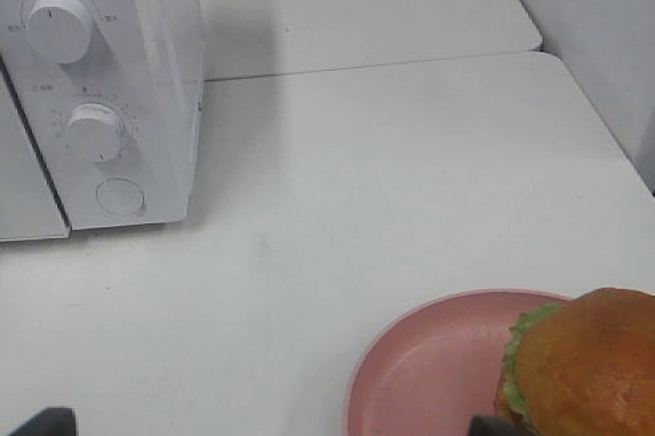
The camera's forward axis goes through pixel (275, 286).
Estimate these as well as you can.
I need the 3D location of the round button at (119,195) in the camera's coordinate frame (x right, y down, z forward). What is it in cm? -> [-11.7, -6.5, 49.8]
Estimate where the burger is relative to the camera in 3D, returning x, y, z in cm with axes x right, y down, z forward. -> [14.1, 3.5, 29.1]
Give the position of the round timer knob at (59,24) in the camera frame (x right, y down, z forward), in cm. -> [-12.5, -14.9, 38.8]
